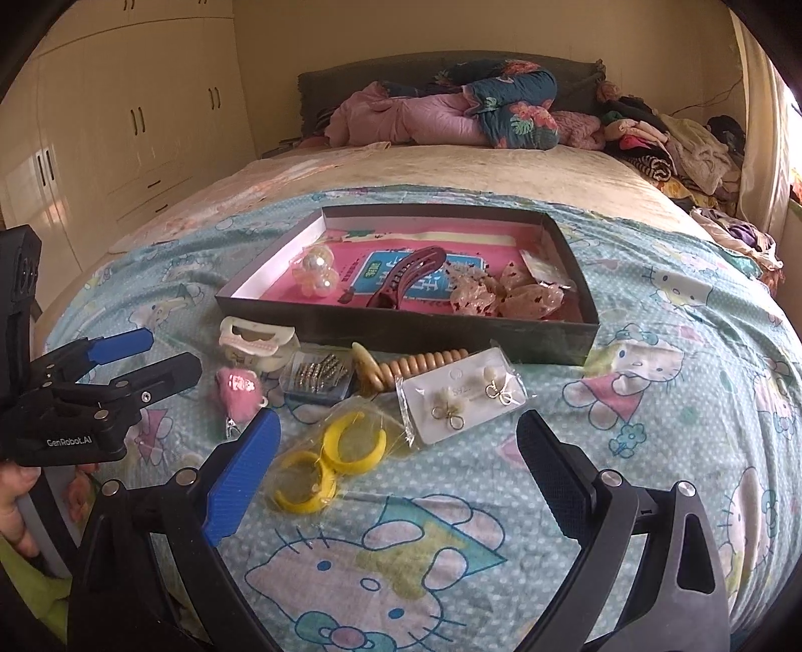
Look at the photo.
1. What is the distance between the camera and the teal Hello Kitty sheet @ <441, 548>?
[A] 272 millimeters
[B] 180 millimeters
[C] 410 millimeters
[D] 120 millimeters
D
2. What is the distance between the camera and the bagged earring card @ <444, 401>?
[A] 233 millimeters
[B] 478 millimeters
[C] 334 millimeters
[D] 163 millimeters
D
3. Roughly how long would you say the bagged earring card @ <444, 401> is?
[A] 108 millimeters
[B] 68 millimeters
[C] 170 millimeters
B
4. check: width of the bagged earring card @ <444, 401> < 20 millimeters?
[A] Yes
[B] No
B
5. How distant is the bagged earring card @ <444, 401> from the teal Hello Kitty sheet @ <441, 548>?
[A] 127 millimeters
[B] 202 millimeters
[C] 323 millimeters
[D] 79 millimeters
D
